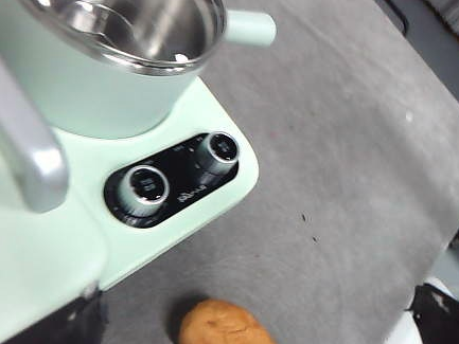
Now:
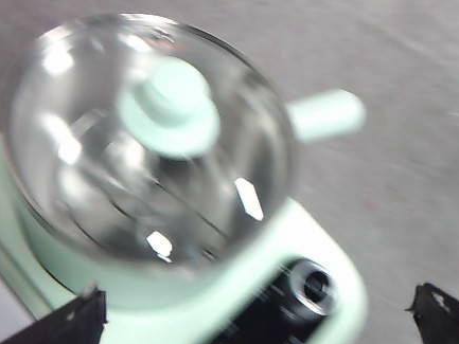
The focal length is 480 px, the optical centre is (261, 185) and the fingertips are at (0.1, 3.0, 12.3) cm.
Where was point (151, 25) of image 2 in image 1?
out of view
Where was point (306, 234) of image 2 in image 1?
[220, 119]
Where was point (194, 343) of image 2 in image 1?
[117, 165]
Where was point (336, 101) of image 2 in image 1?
[257, 18]
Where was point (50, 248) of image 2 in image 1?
[16, 34]
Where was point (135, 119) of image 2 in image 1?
out of view
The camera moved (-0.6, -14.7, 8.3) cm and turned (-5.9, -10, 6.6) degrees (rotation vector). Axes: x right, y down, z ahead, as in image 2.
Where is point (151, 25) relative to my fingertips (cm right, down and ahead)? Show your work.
In image 1: out of view, so can't triangulate
Estimated depth ≈ 29.6 cm
Right of the camera = (x − centre x) × depth / focal length = (151 − 261) × 29.6 / 480 = -6.8 cm
Down from the camera = (y − centre y) × depth / focal length = (25 − 185) × 29.6 / 480 = -9.9 cm
Offset = (right, down, depth) − fingertips = (-6.8, -9.9, 29.6) − (0.1, 3.0, 12.3) = (-6.9, -12.9, 17.3) cm
Between the fingers? no
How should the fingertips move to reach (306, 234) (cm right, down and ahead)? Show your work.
In image 1: (220, 119)
Lens distortion: small
With the camera's turn undone = (220, 119) rotated by (5.9, 10, -6.6) degrees = (294, 68)
Shift in y = 68 − 234 = -166 px
Pixels from centre = 68 − 185 = -117 px
Depth = (focal length × move down − pixels from centre × move ahead) / shift = (480 × (-14.7) − (-117) × 8.3) / (-166) = (-7056 − (-971.1)) / (-166) = -6084.9 / (-166) = 36.7 cm
Right of the camera = (x − centre x) × depth / focal length = (306 − 261) × 36.7 / 480 = 3.4 cm
Down from the camera = (y − centre y) × depth / focal length = (234 − 185) × 36.7 / 480 = 3.7 cm
Offset = (right, down, depth) − fingertips = (3.4, 3.7, 36.7) − (0.1, 3.0, 12.3) = (3.3, 0.7, 24.4) cm
Between the fingers? no
